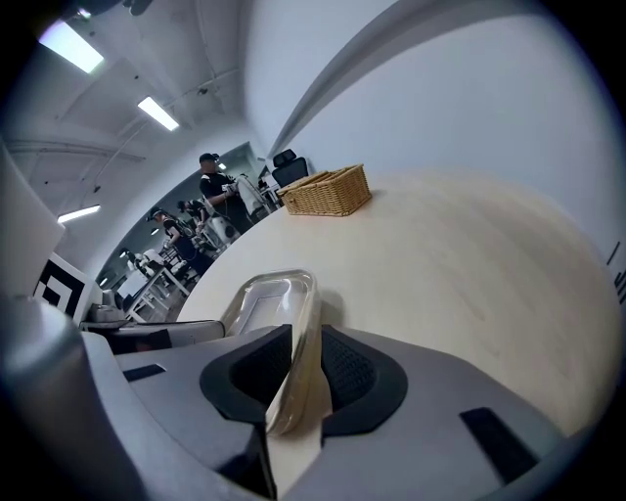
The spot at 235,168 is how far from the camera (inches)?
Roughly 138 inches.
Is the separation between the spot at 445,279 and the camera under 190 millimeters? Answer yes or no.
yes
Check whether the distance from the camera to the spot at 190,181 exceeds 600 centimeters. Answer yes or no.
no
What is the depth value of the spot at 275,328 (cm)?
That's 10 centimeters.
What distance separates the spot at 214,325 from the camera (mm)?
About 141 millimeters.
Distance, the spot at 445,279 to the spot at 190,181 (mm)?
~4688 millimeters
